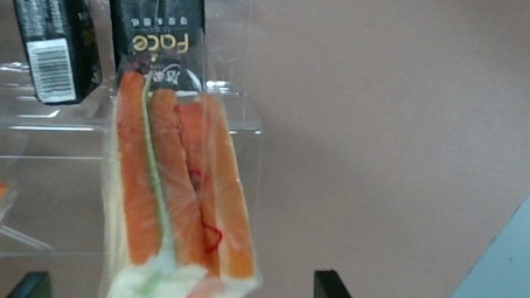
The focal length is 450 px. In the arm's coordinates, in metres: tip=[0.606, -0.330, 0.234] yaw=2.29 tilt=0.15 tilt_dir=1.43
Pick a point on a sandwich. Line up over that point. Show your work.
Sandwich: pixel (175, 214)
Going straight down, the gripper lands at: (187, 275)
Offset right in the image ≈ -0.003 m
Offset up in the image ≈ 0.022 m
Image right, in the arm's axes = (cos(yaw), sin(yaw)) = (cos(2.29), sin(2.29)) = (-0.659, 0.752)
Image up, in the arm's axes = (-sin(yaw), cos(yaw)) = (-0.752, -0.659)
Move = offset right · image right + offset up · image up = -0.003 · (-0.659, 0.752) + 0.022 · (-0.752, -0.659) = (-0.015, -0.017) m
Goal = tip + move = (0.606, -0.330) + (-0.015, -0.017) = (0.591, -0.347) m
Distance to move = √((-0.015)² + (-0.017)²) = 0.023 m
Lined up to begin with (within 0.02 m)? 0.023 ≥ 0.02, so no
